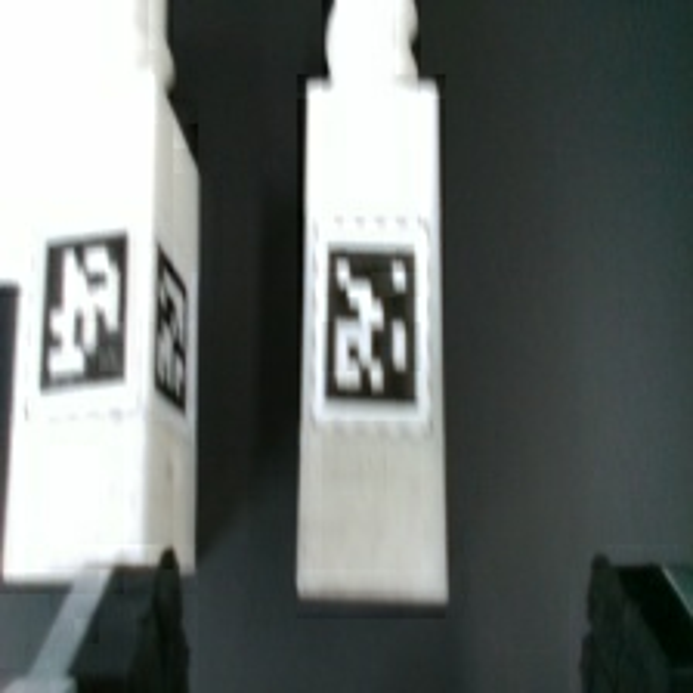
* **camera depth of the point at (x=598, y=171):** 0.14 m
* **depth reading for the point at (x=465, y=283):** 0.14 m
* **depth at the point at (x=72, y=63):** 0.12 m
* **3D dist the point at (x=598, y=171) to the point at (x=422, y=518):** 0.09 m
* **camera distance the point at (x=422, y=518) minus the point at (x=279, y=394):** -0.04 m
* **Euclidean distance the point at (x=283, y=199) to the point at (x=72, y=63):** 0.05 m
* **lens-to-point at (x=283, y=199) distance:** 0.14 m
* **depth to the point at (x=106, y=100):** 0.11 m
